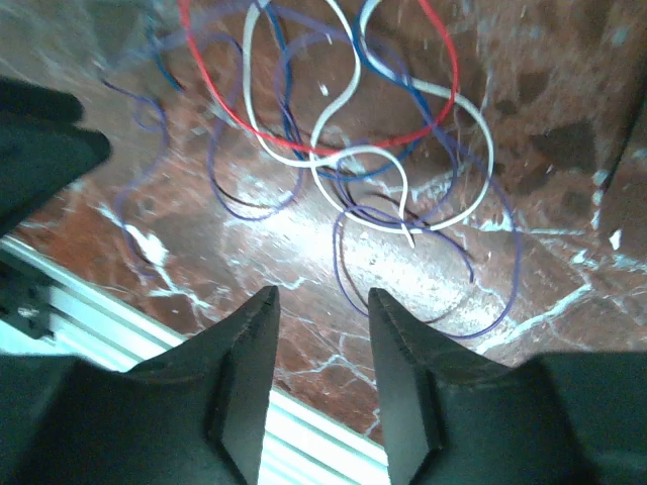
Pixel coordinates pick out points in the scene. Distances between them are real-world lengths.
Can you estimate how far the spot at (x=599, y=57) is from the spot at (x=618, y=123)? 1.2 inches
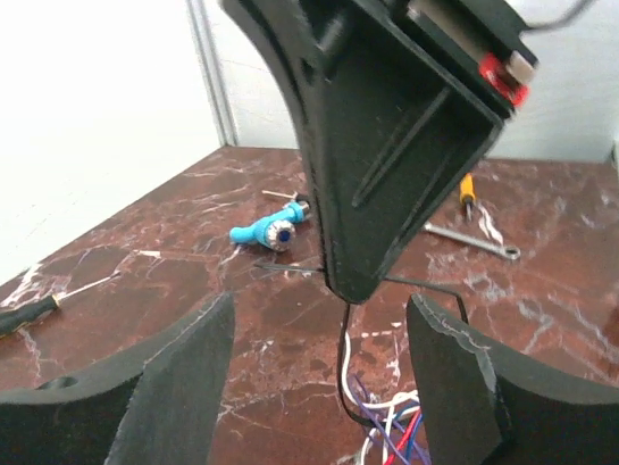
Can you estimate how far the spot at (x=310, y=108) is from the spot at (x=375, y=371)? 10.8 inches
